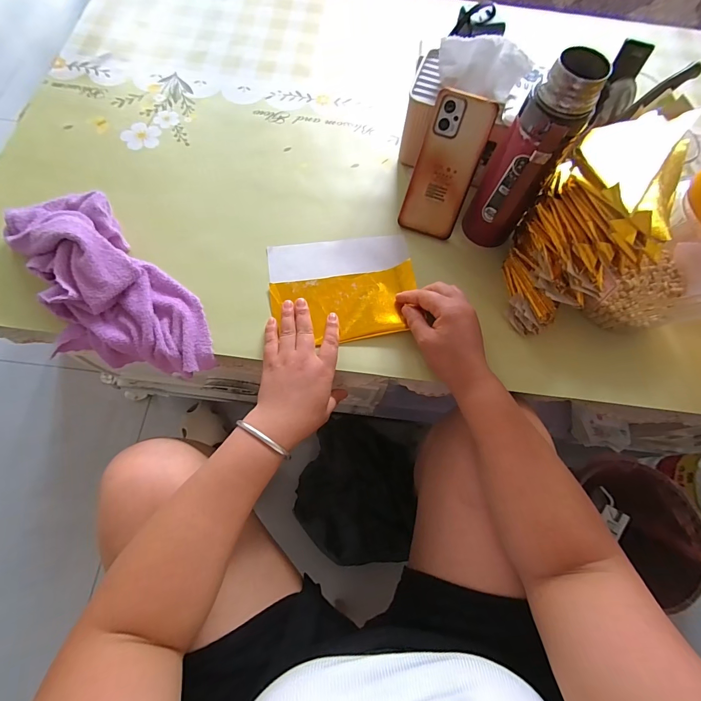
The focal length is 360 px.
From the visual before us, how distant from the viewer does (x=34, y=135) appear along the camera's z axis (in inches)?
20.40

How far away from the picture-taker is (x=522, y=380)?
1.469ft

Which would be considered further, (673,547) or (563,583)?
(673,547)

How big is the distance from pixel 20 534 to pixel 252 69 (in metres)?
1.222

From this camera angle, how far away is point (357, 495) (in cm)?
69.5

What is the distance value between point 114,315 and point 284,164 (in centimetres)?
31.6

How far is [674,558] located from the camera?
0.618m

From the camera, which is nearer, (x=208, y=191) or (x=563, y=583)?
(x=563, y=583)

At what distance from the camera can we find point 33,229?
41.5cm

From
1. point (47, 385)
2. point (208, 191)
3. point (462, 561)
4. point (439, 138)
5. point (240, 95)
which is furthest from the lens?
point (47, 385)

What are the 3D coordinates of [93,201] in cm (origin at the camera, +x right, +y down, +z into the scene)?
(-31.2, -18.0, 43.7)

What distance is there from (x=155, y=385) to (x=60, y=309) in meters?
0.375

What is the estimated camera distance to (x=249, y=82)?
0.590 m

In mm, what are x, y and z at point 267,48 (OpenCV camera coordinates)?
(-143, -520, 621)

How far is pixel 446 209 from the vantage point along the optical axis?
18.90 inches

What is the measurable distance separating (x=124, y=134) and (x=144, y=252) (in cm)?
22.1

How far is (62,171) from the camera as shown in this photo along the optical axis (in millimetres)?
499

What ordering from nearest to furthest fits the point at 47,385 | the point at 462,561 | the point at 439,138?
1. the point at 462,561
2. the point at 439,138
3. the point at 47,385

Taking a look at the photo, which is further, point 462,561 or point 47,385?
point 47,385

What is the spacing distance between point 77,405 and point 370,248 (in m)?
0.993

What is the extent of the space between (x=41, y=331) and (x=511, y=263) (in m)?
0.599

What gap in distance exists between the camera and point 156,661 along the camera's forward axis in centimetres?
27.7

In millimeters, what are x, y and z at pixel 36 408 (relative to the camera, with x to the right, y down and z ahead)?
(-826, 153, 949)
